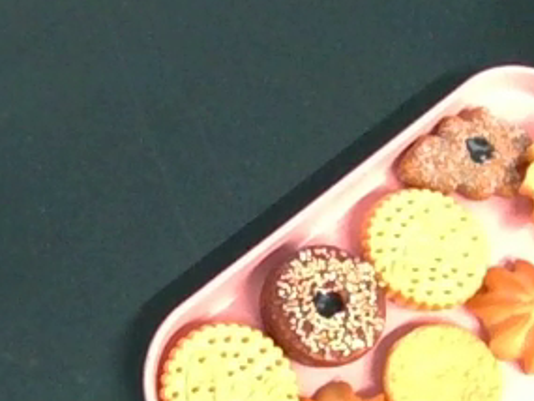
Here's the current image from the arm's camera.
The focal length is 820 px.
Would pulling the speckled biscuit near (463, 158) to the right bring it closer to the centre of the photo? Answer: no
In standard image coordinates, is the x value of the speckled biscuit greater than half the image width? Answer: yes
